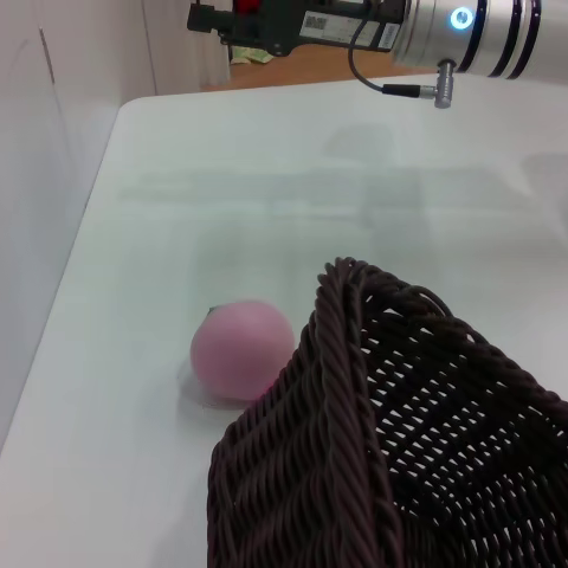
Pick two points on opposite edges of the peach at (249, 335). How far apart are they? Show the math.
Actual size ≈ 6.6 cm
Edges: (211, 392), (270, 305)
Apparent size = sqrt((270 - 211)^2 + (392 - 305)^2) = 105 px
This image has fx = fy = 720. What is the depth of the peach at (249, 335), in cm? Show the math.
Depth = focal length * actual size / apparent size = 720 * 6.6 / 105 = 45.3 cm
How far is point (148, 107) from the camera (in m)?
0.786
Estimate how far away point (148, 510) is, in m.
0.406
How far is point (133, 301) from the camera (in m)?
0.543
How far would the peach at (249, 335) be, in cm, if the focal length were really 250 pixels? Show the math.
Depth = focal length * actual size / apparent size = 250 * 6.6 / 105 = 15.7 cm
